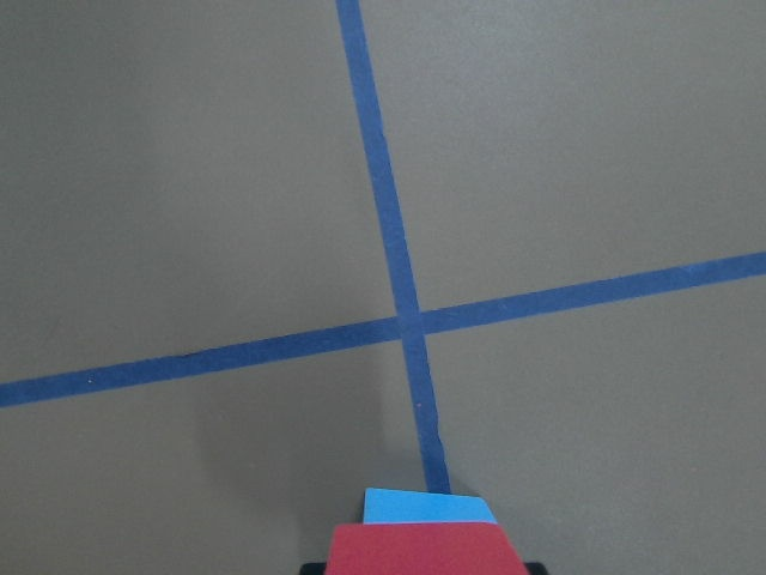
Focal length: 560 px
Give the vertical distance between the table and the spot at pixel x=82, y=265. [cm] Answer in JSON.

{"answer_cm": 0.0}

